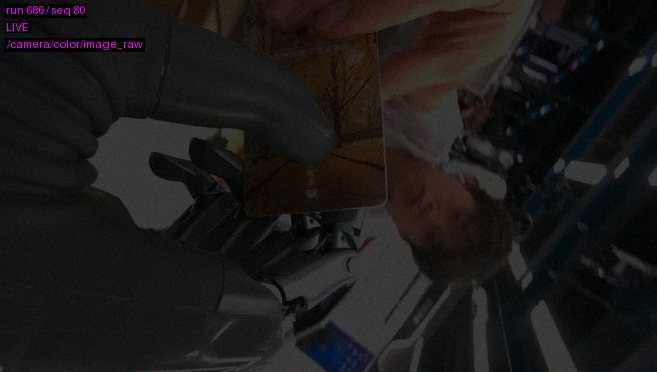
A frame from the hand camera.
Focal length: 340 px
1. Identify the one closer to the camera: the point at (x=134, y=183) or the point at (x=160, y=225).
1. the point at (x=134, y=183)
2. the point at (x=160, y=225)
1.
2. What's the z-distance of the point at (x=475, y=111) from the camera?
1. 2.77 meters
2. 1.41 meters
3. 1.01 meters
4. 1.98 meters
1.
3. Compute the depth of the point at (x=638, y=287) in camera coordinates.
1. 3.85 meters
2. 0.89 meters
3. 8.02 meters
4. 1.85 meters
4.
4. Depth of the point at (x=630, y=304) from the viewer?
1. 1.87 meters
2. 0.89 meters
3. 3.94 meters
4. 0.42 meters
1.
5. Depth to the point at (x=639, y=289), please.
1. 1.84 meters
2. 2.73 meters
1.
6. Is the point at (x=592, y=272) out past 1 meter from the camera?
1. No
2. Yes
2.
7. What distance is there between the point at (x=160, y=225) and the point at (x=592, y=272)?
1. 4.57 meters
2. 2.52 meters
2.
